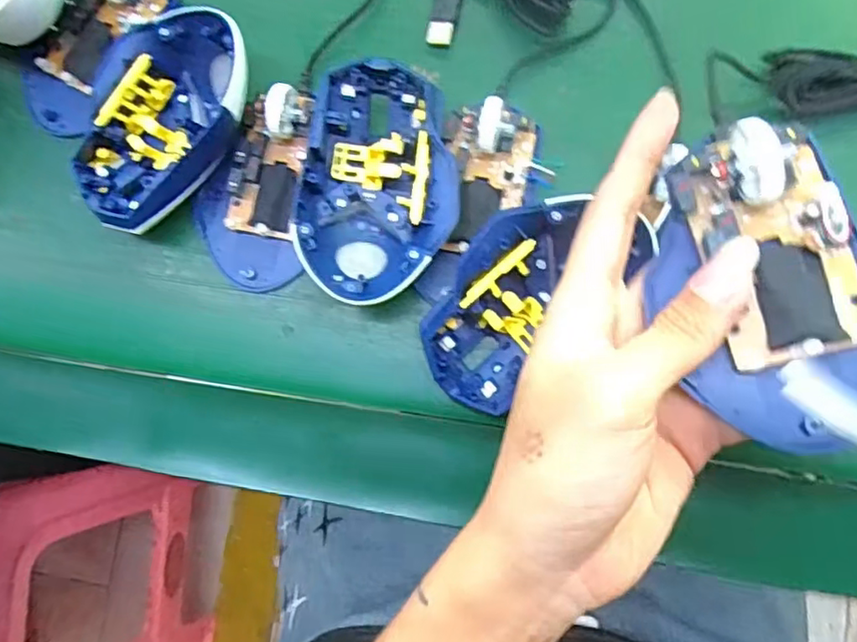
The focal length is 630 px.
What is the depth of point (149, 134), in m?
0.31
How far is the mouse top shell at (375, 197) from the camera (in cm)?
31.5
